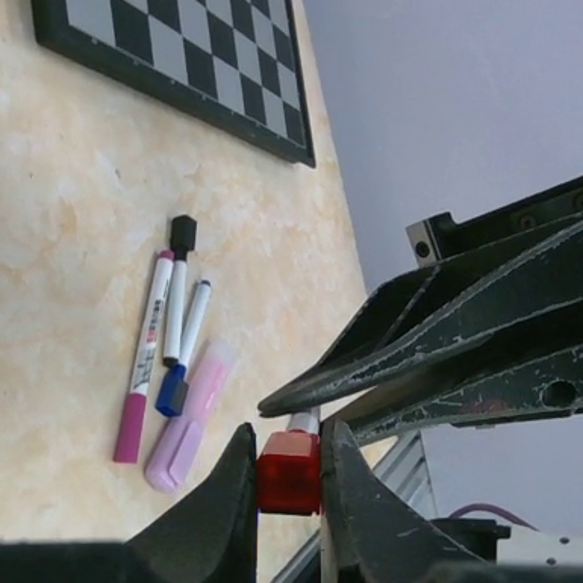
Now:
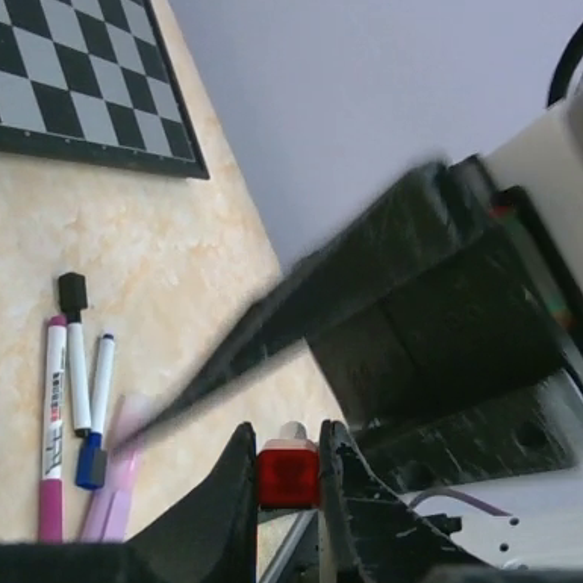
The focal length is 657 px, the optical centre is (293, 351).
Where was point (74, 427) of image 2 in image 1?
[164, 355]
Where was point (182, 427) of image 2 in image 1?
[254, 388]
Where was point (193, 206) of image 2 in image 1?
[295, 191]
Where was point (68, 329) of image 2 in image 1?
[175, 265]
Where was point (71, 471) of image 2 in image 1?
[154, 394]
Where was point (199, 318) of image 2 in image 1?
[283, 293]
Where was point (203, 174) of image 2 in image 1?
[310, 162]
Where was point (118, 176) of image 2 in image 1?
[237, 145]
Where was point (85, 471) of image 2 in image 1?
[166, 397]
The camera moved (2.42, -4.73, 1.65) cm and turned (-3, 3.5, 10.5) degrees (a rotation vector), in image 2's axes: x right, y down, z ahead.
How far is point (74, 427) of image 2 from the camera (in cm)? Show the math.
Same point in image 1: (164, 355)
Lens distortion: small
With the camera's turn undone = (164, 355) rotated by (3, -3.5, -10.5) degrees = (122, 348)
Parallax in y = 348 − 427 = -79 px
Pixels from centre = 348 − 351 = -3 px
Depth = (focal length × move down − pixels from centre × move ahead) / parallax = (657 × (-4.73) − (-3) × 1.65) / (-79) = (-3107.61 − (-4.95)) / (-79) = -3102.66 / (-79) = 39.3 cm
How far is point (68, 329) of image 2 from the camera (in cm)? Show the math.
Same point in image 1: (175, 265)
Lens distortion: small
With the camera's turn undone = (175, 265) rotated by (3, -3.5, -10.5) degrees = (115, 256)
Parallax in y = 256 − 329 = -73 px
Pixels from centre = 256 − 351 = -95 px
Depth = (focal length × move down − pixels from centre × move ahead) / parallax = (657 × (-4.73) − (-95) × 1.65) / (-73) = (-3107.61 − (-156.75)) / (-73) = -2950.86 / (-73) = 40.4 cm
